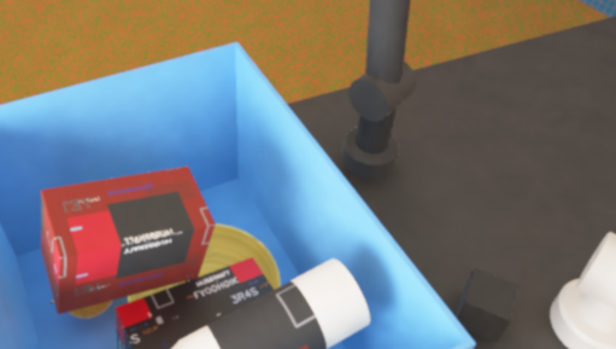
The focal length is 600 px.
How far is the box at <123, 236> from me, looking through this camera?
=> ~18.3in.
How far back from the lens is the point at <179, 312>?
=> ~20.8in.
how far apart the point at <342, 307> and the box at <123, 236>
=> ~7.1in.
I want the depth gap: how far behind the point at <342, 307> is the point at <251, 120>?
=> ~8.7in.
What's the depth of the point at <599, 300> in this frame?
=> ~24.5in.
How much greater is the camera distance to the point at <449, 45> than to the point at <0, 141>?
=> ~76.0in.
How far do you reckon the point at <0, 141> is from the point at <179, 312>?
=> ~9.9in.
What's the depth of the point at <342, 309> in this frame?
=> ~18.2in.
